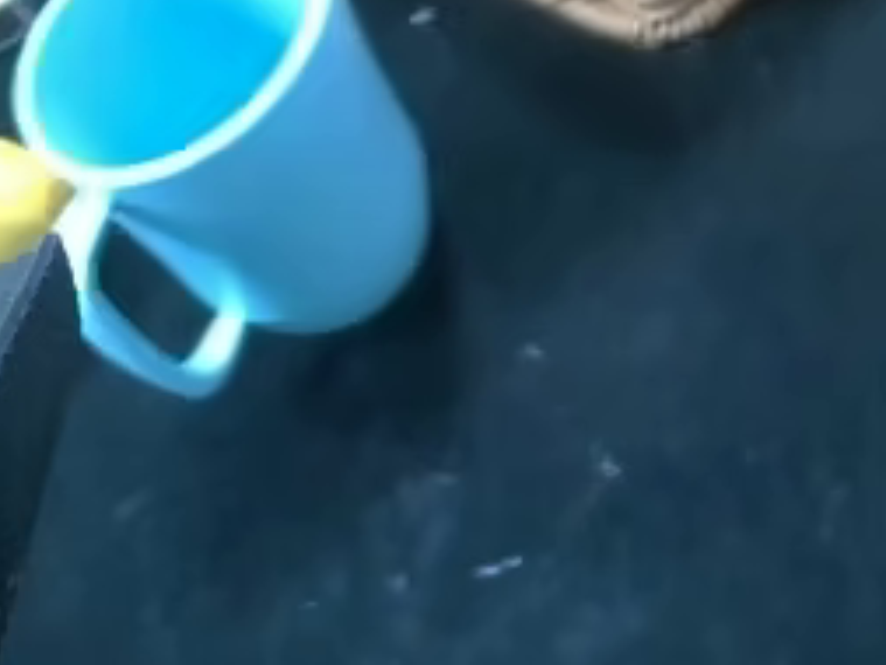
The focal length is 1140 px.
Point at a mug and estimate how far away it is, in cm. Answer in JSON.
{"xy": [204, 92], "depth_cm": 30.6}
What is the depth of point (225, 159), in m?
0.241
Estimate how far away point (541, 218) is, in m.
0.316
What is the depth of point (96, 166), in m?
0.269
